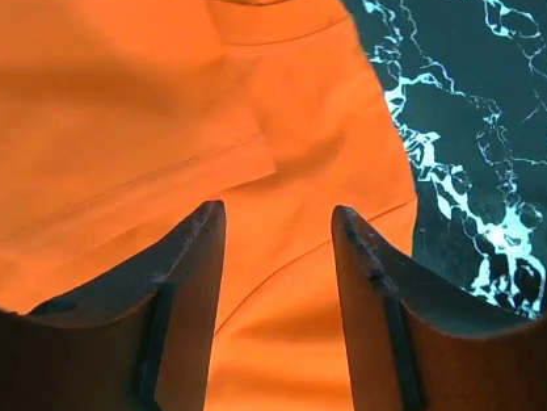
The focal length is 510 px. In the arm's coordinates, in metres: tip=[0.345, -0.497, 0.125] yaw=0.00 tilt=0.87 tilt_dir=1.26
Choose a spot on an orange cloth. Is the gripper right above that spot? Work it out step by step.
Orange cloth: pixel (92, 67)
Where the gripper would land: (210, 186)
Gap right in the image: about -0.052 m
Gap up in the image: about 0.052 m
Image right, in the arm's axes = (cos(yaw), sin(yaw)) = (cos(0.00), sin(0.00)) = (1.000, 0.000)
Image up, in the arm's axes = (-sin(yaw), cos(yaw)) = (0.000, 1.000)
Move = gap right * image right + gap up * image up = -0.052 * (1.000, 0.000) + 0.052 * (0.000, 1.000) = (-0.052, 0.052) m
Goal = tip + move = (0.345, -0.497) + (-0.052, 0.052) = (0.293, -0.445) m
Length of the move = sqrt((-0.052)^2 + 0.052^2) = 0.074 m
Lined up (within 0.02 m)? 0.074 >= 0.02, so no
